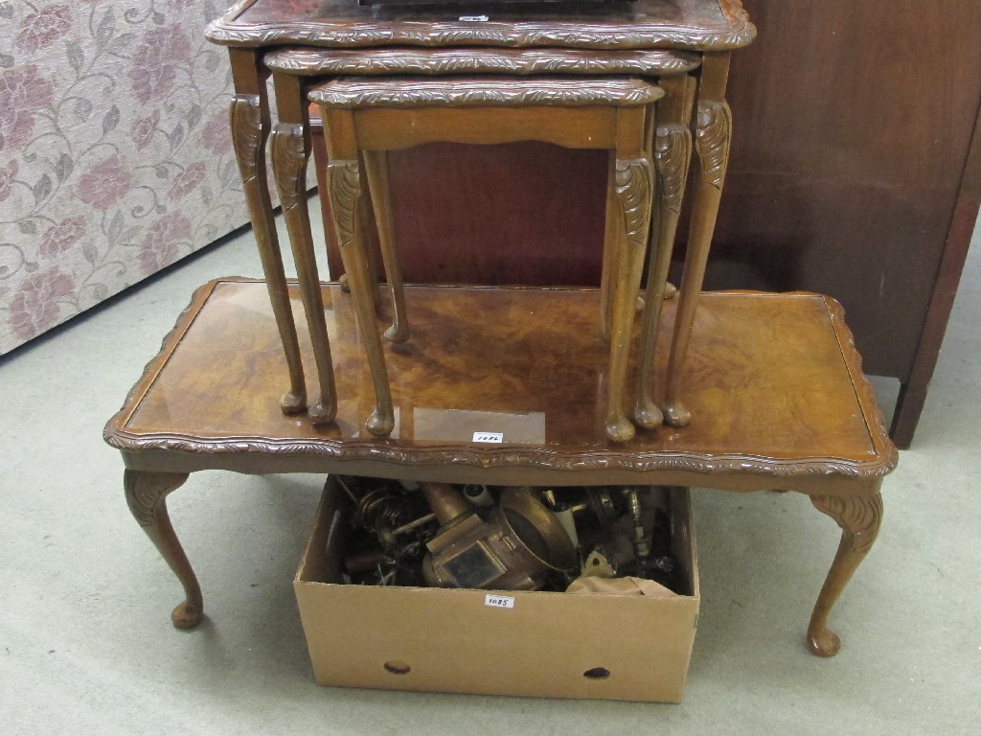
How far off is the wooden table leg at (x=699, y=215) from whoever took this picture?
a: 0.4 meters
b: 1.1 meters
c: 0.7 meters
d: 1.7 meters
d: 1.7 meters
Under 3 meters from the camera, the cardboard box at (x=493, y=630)?
a: Yes
b: No
a: Yes
From the camera, how far is the spot at (x=833, y=370)?
a: 3.4 meters
b: 1.0 meters
c: 0.6 meters
d: 1.9 meters
d: 1.9 meters
Camera-to-spot at (x=562, y=540) range?
a: 4.1 meters
b: 1.9 meters
b: 1.9 meters
In this picture, how far from the camera is the spot at (x=879, y=577)?
a: 2.0 meters
b: 14.7 meters
c: 7.6 meters
d: 3.9 meters
a: 2.0 meters
Give the depth of the spot at (x=918, y=531) relative to the camera.
a: 2.1 meters
b: 3.0 meters
c: 1.5 meters
a: 2.1 meters
How distant is the wooden table leg at (x=699, y=215) from the cardboard box at (x=493, y=630)?
a: 0.6 meters
b: 0.3 meters
c: 0.1 meters
a: 0.6 meters
How far is the spot at (x=879, y=577) away from the spot at (x=562, y=540)?
a: 0.2 meters
b: 0.5 meters
c: 0.3 meters
b: 0.5 meters
